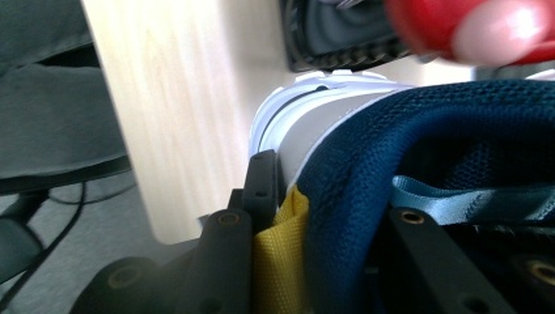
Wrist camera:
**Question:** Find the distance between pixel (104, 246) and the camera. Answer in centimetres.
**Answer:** 116.6 cm.

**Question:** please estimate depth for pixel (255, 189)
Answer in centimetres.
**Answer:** 8.6 cm.

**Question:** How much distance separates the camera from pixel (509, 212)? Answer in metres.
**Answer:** 0.086 m.

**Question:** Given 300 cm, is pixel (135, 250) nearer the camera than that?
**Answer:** Yes.

